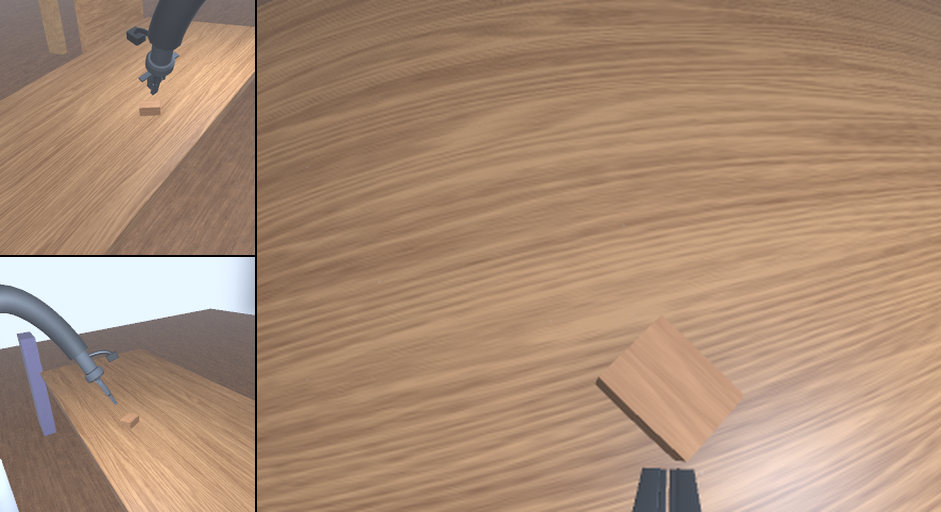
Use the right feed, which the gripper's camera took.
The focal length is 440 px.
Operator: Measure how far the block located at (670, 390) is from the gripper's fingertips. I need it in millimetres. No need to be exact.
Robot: ~71 mm
